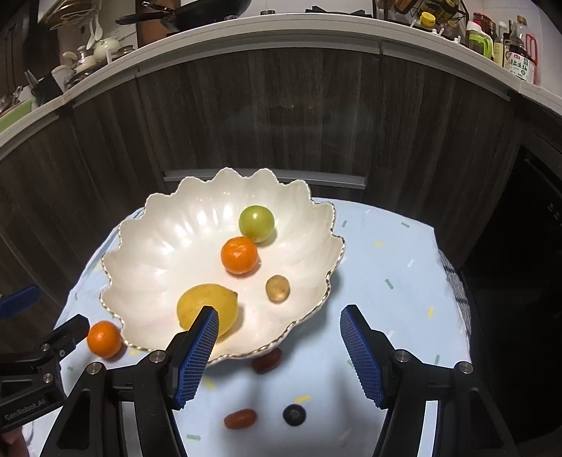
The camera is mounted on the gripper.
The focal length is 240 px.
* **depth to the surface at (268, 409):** 16.9 cm.
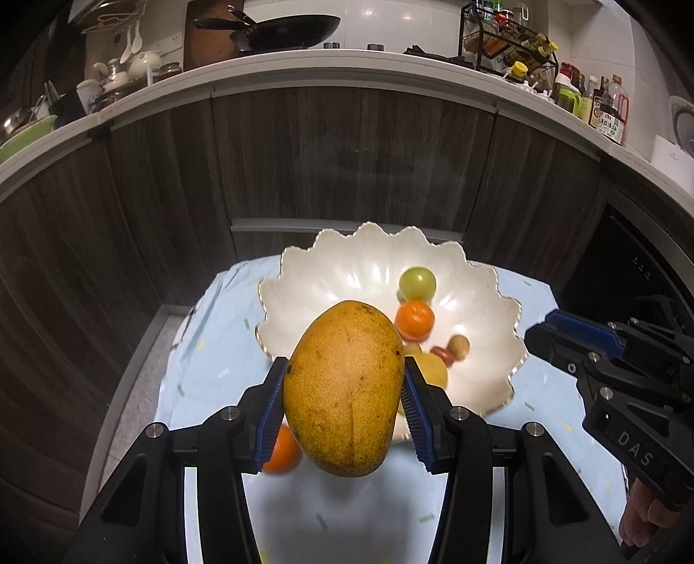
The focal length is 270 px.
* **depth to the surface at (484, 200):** 53.0 cm.
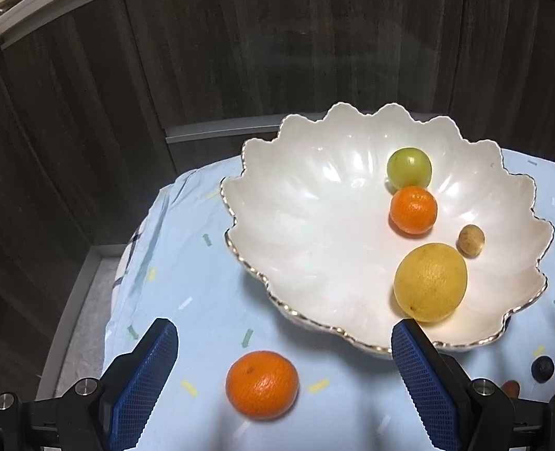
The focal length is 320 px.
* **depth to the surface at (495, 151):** 27.0 cm.
